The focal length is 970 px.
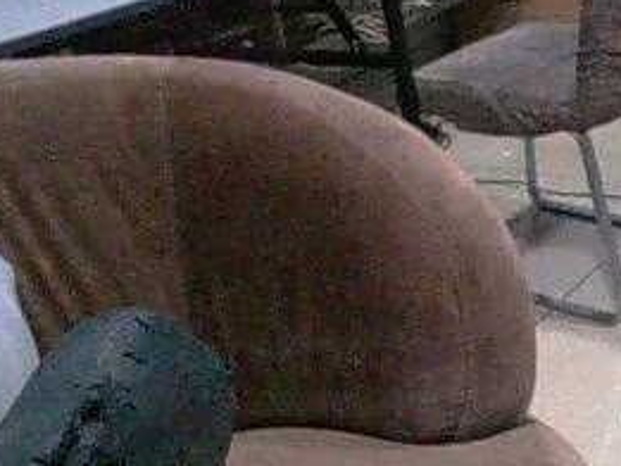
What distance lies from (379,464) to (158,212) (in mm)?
291

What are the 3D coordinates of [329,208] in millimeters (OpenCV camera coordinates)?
(17, -19, 803)

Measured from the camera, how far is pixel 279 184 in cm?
82.9

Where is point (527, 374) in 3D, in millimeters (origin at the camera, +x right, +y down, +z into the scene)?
(182, 120, 797)

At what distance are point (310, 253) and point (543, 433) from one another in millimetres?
254

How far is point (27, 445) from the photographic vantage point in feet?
0.244

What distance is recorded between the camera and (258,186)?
0.840 metres

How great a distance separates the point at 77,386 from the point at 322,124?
2.459 ft

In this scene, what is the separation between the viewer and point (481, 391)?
2.556 ft

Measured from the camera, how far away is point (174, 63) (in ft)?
3.059

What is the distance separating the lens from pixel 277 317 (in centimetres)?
84.6

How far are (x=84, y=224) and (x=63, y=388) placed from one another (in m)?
0.809

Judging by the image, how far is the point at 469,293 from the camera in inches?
29.85

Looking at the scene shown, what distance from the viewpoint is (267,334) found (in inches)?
33.64

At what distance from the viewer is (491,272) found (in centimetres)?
76.1

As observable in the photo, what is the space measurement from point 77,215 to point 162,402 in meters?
0.810

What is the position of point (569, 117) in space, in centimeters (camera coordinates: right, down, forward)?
(39.6, -17.7, 145.2)
